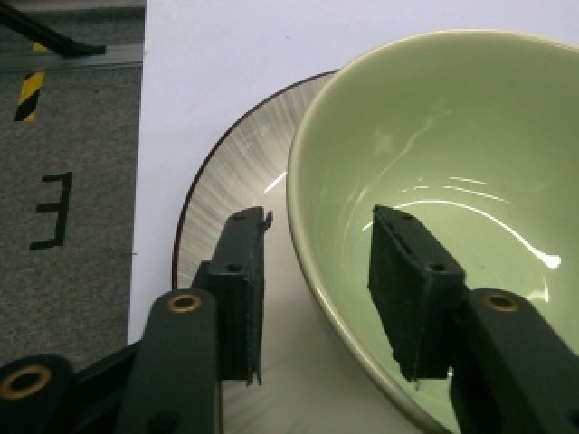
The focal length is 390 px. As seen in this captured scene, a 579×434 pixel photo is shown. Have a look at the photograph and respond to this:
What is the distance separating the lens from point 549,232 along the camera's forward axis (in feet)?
0.48

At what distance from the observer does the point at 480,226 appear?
152 millimetres

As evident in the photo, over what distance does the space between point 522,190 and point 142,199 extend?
15.2 cm

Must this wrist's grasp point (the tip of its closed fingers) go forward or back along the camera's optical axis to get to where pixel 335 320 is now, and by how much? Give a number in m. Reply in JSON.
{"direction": "back", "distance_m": 0.038}

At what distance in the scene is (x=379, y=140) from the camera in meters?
0.14

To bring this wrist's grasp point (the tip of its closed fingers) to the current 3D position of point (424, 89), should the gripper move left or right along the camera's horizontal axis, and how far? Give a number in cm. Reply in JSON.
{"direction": "right", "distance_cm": 3.7}

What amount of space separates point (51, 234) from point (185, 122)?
0.74 meters

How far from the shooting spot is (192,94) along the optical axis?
0.658 ft

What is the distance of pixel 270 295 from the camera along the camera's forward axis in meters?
0.14

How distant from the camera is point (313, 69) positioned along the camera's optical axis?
0.21 meters

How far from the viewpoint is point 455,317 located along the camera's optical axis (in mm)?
70

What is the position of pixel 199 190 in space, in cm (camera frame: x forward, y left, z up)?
(13.5, 3.1, 0.9)

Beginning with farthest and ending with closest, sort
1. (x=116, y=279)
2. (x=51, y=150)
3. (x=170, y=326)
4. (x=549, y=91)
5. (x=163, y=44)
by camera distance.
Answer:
(x=51, y=150)
(x=116, y=279)
(x=163, y=44)
(x=549, y=91)
(x=170, y=326)

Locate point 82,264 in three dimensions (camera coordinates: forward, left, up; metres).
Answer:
(0.761, 0.409, -0.095)

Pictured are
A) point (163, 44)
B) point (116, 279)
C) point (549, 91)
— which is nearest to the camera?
point (549, 91)

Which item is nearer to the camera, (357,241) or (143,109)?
(357,241)

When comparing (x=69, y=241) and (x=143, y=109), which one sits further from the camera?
(x=69, y=241)

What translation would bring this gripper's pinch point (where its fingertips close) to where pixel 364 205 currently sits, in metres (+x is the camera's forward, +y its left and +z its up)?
(0.030, -0.021, 0.012)

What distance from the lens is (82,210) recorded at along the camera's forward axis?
2.686 ft

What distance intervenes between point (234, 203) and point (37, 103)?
3.475ft

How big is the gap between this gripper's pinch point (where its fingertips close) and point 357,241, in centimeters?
3.3

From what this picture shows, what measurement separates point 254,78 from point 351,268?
122mm

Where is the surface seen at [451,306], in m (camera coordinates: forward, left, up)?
(0.071, -0.029, -0.016)

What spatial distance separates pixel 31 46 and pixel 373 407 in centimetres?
132.0

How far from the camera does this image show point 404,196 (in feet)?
0.49

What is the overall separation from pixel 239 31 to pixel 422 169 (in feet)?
0.47
